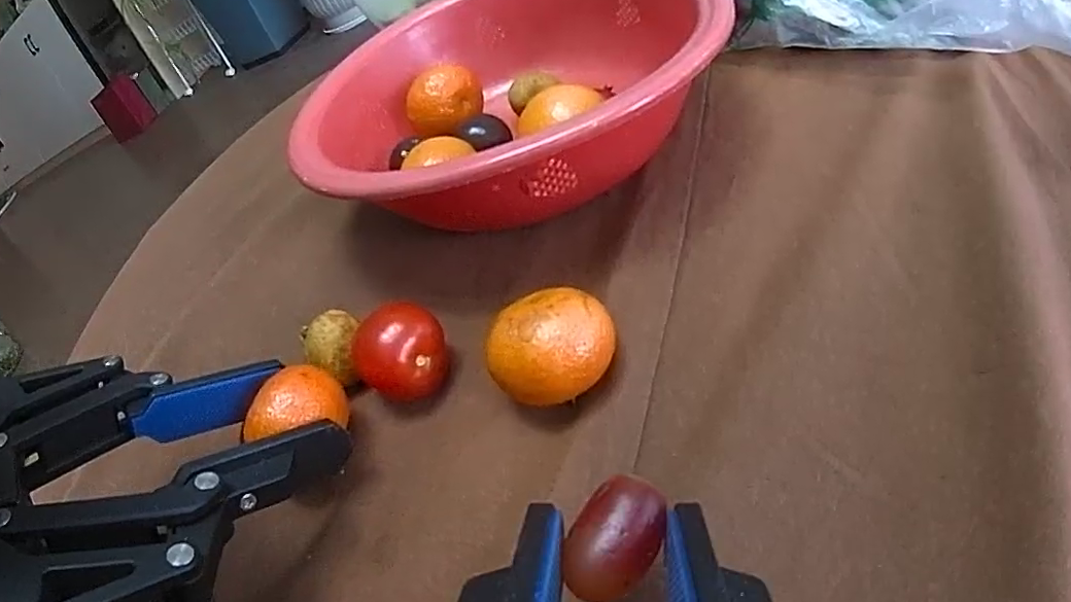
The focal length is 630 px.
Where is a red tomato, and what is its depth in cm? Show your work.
Position in the image: (400, 348)
Opposite edges: (387, 303), (411, 399)
Span in pixels = √((411 − 387)² + (399 − 303)²) = 99 px
Actual span ≈ 3.2 cm
Depth = focal length × actual span ÷ span in pixels = 630 × 3.2 ÷ 99 = 20.4 cm
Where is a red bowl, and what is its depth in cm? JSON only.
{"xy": [640, 23], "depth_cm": 27.6}
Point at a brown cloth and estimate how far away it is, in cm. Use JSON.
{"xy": [989, 361], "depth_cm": 16.0}
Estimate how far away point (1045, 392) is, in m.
0.144
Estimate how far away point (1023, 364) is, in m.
0.153
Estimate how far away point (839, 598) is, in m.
0.138
